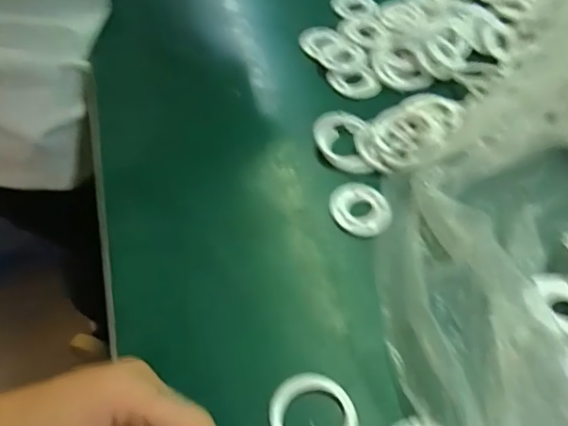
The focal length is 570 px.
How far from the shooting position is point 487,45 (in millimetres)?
572

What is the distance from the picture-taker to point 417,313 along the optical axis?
358 mm

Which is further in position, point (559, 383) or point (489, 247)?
point (489, 247)

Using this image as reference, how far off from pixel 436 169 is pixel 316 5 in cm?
38.6

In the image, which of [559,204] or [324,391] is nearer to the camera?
[324,391]

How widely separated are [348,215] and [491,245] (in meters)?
0.106

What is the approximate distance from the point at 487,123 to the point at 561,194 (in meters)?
0.082

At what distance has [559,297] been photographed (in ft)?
1.278

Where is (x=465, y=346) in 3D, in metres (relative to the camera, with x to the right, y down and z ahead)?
(0.112, 0.082, 0.354)

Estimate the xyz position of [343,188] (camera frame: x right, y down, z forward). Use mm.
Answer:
(47, -20, 456)

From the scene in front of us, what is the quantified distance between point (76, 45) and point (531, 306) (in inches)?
17.49

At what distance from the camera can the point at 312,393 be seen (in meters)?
0.356

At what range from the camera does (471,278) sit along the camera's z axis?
14.84 inches

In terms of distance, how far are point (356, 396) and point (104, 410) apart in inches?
6.50

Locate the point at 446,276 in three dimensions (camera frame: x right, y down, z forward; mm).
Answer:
(108, 42, 382)

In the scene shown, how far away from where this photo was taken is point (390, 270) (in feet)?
1.326

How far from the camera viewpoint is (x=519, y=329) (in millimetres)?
344

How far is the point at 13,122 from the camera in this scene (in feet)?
1.725

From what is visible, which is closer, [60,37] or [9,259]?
[60,37]

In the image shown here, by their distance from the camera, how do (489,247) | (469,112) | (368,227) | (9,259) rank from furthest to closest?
(9,259), (469,112), (368,227), (489,247)

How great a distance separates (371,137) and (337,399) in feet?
0.743

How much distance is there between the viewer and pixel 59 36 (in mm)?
522

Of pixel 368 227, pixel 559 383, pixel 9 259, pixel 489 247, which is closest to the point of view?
pixel 559 383
